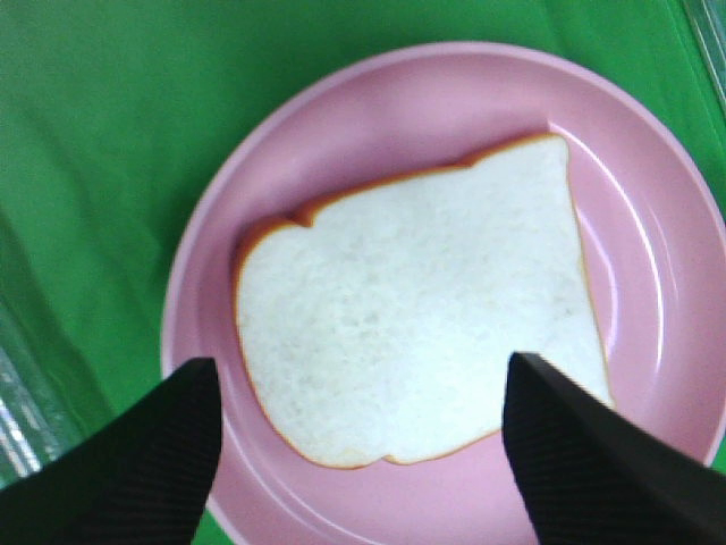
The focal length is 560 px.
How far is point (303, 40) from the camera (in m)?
0.205
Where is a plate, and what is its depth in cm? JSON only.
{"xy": [420, 107], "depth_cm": 20.0}
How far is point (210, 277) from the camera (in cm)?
18.8
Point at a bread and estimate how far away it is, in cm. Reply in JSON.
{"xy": [389, 298], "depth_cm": 19.7}
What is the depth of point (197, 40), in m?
0.199
